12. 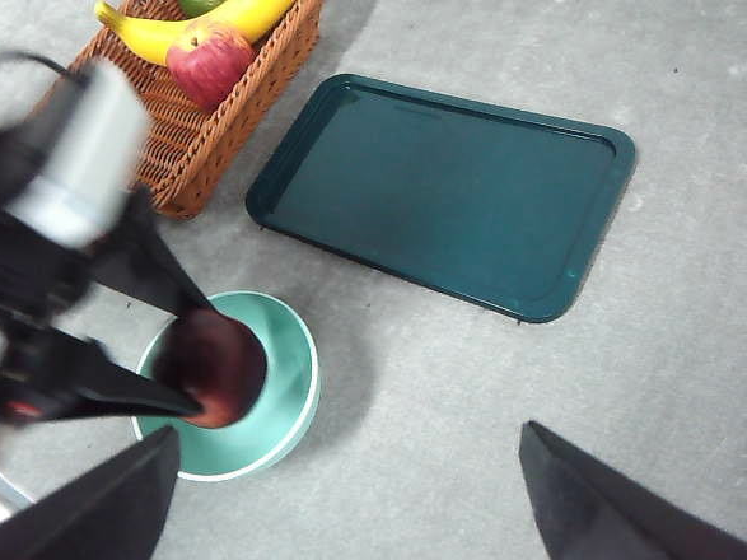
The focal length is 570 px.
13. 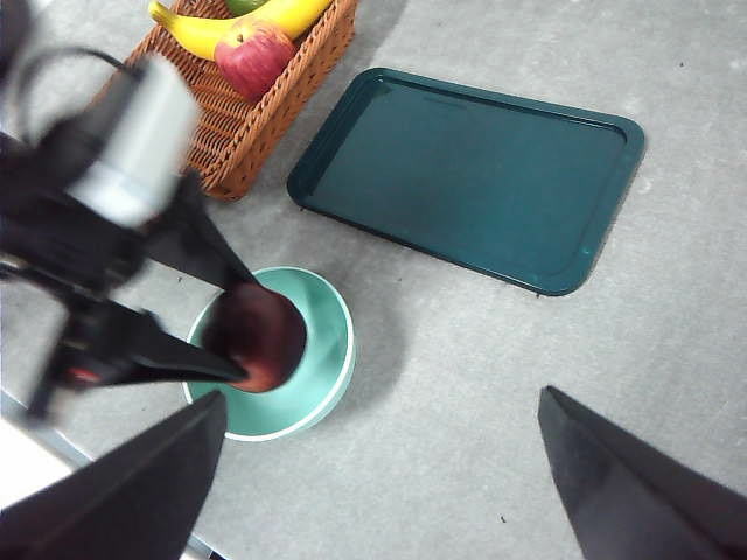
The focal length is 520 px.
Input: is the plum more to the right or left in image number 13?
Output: Left.
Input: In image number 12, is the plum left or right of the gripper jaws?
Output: Left.
